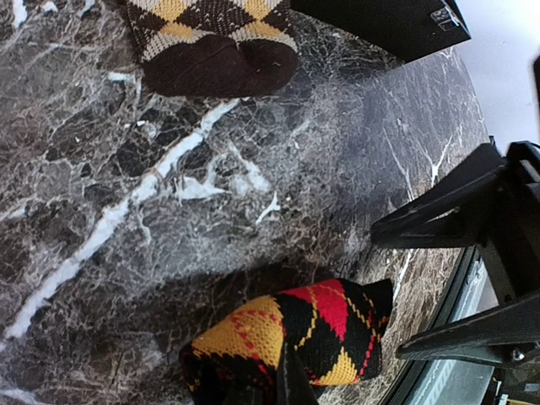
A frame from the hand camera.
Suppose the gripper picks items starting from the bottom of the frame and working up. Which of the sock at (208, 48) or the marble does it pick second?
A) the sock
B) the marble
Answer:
A
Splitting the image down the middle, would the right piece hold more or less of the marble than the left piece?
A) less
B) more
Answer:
A
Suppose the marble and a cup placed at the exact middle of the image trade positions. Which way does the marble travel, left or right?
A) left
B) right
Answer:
B
